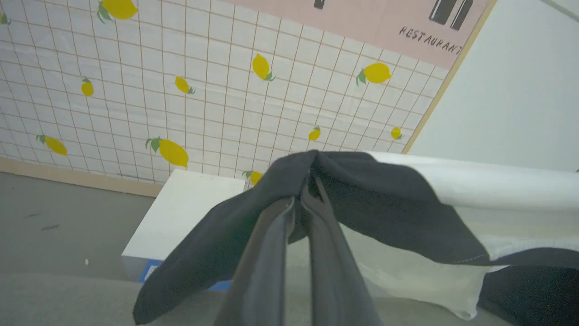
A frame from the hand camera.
Is it the case that the spot at (40, 155) lies farther from the camera than the lemon-tiled wall panel near (181, 90)? Reply YES or NO.
=> YES
